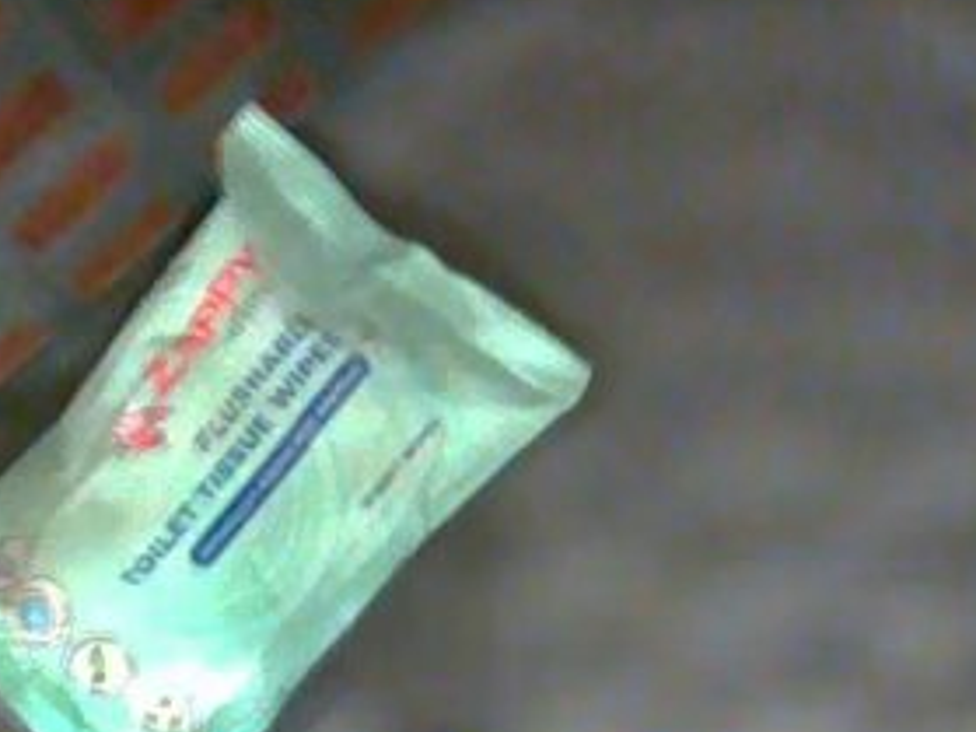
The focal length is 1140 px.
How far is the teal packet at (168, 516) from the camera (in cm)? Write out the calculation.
Actual span ≈ 12.2 cm
Edges: (2, 698), (417, 247)
Apparent span = √((417 − 2)² + (698 − 247)²) = 613 px
Depth = focal length × actual span / apparent span = 1140 × 12.2 / 613 = 22.7 cm
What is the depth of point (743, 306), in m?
0.23
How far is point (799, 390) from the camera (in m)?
0.22
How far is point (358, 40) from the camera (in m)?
0.22
